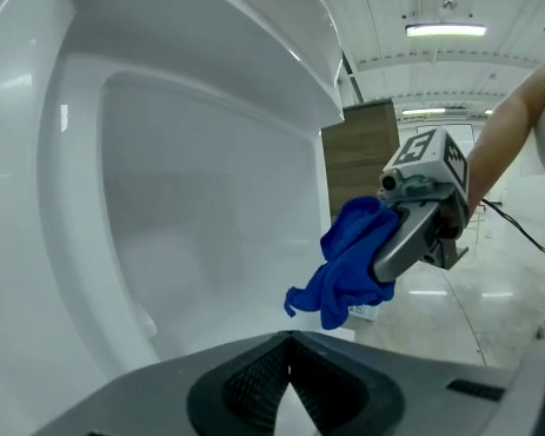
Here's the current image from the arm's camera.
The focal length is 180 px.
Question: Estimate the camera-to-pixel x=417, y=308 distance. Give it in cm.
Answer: 32.9 centimeters

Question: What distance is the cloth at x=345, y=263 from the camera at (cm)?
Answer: 12.7 centimeters

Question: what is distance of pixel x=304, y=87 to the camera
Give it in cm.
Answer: 15.1 centimeters

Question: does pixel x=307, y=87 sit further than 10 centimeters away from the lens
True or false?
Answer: true

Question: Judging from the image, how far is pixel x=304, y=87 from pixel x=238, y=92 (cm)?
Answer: 6.3 centimeters

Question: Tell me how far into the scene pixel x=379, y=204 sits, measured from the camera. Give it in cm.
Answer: 14.1 centimeters

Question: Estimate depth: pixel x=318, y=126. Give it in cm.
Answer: 23.3 centimeters

